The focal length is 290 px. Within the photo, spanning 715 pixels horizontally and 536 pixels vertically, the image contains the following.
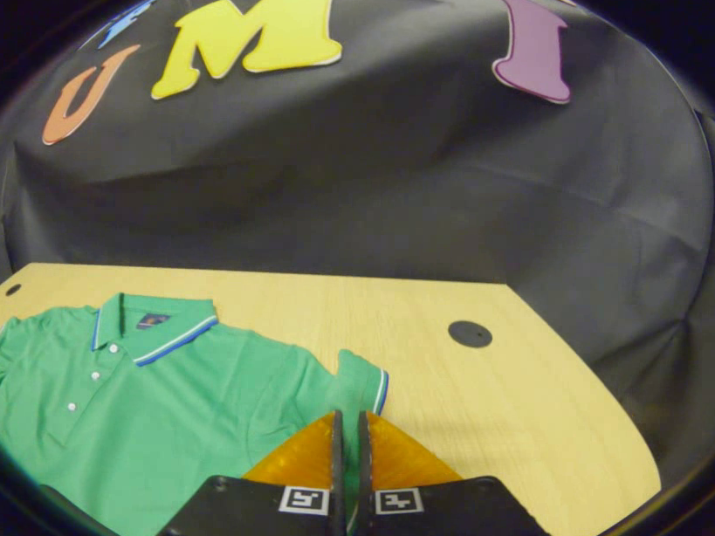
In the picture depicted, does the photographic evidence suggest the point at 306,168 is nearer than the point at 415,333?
No

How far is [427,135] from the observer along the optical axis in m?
0.336

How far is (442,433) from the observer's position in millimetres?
169

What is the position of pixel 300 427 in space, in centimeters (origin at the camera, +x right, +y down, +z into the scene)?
(-4.1, 12.8, 16.6)

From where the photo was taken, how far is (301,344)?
26.3 cm

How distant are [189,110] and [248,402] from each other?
17.95 inches

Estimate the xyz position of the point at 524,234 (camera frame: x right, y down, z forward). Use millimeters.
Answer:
(269, -68, 392)

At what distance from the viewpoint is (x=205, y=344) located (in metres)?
0.237

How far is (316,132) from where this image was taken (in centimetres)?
33.7

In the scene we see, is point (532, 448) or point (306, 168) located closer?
point (532, 448)

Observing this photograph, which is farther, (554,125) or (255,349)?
(554,125)

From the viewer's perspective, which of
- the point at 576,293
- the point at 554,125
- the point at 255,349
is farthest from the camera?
the point at 576,293

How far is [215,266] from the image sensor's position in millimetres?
448

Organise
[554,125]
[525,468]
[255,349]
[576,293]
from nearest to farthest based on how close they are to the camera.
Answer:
[525,468]
[255,349]
[554,125]
[576,293]

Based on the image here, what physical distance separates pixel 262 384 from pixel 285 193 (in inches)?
11.73

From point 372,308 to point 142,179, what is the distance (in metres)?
0.452

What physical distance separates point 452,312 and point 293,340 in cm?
20.2

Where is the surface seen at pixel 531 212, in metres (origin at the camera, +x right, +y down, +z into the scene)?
(0.273, -0.106, 0.372)

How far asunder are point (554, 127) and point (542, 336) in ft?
1.157

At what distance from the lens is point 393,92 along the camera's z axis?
302 millimetres

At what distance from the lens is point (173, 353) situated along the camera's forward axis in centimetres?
21.3

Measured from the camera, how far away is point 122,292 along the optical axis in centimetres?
31.4

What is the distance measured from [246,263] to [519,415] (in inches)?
17.74
